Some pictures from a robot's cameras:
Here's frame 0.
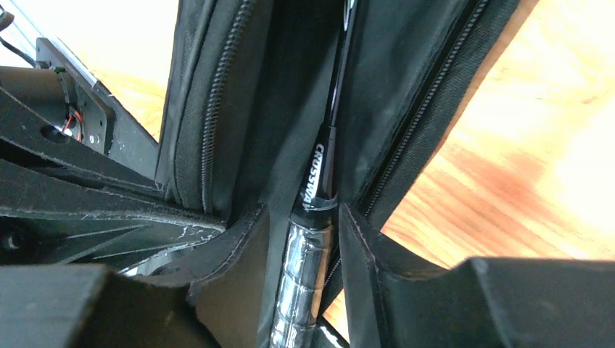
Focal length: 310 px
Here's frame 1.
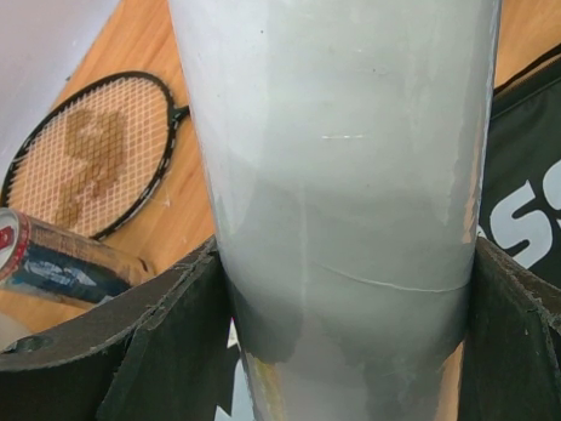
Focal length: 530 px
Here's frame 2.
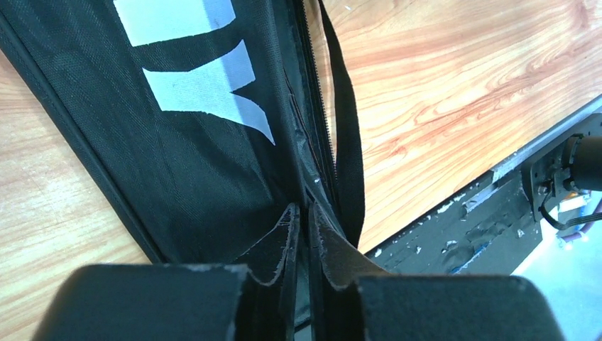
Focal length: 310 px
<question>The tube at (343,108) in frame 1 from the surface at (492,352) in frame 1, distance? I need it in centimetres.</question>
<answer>~6.6cm</answer>
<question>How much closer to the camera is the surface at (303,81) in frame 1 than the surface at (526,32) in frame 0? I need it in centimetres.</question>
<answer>2.8cm</answer>
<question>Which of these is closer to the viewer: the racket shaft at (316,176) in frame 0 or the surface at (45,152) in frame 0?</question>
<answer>The surface at (45,152) in frame 0</answer>
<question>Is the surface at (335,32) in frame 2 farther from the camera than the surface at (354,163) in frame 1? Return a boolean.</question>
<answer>True</answer>
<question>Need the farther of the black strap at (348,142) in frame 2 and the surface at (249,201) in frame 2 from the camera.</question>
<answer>The black strap at (348,142) in frame 2</answer>
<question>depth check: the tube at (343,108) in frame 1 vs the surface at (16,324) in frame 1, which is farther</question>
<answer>The surface at (16,324) in frame 1</answer>
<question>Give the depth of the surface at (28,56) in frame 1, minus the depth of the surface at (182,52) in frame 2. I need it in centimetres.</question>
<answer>50.4cm</answer>
